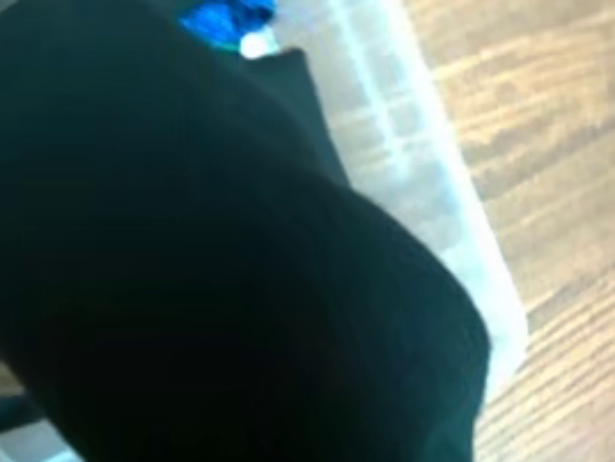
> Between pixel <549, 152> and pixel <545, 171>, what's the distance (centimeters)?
~1.3 centimeters
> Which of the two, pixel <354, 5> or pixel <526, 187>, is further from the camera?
pixel <526, 187>
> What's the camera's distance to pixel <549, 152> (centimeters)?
~51.2 centimeters
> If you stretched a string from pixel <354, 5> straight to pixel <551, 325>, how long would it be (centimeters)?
~26.2 centimeters
